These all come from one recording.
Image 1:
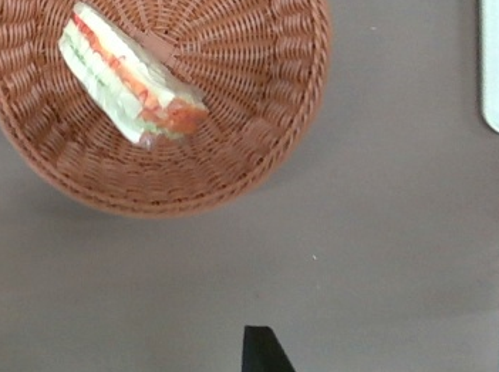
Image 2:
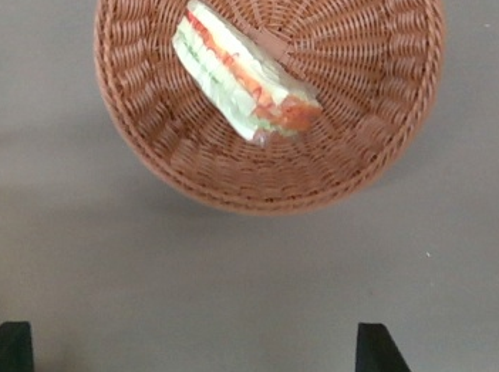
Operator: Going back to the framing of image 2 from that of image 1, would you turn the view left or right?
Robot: left
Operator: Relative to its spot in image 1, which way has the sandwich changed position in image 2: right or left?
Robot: right
